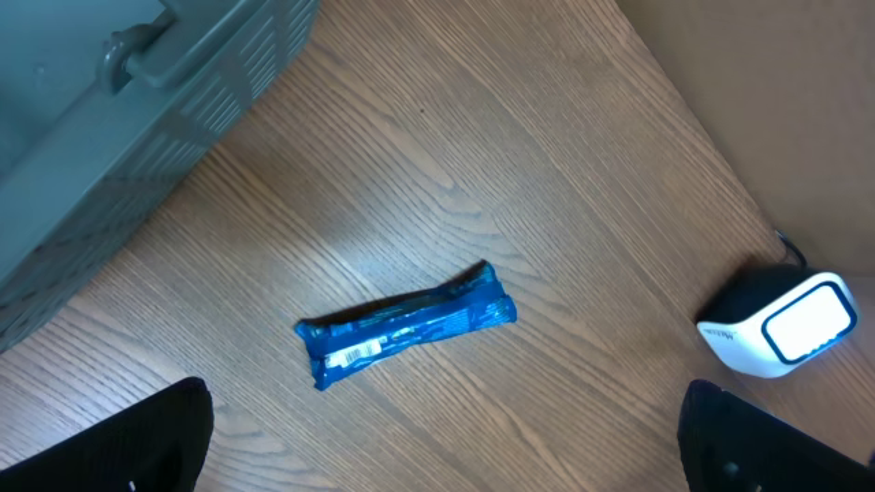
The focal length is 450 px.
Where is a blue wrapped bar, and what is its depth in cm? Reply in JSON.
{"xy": [408, 324], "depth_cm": 38.9}
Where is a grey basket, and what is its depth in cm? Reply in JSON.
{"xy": [123, 111], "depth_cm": 16.2}
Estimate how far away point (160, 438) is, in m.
0.08
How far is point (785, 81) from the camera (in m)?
0.40
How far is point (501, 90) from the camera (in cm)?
42.6
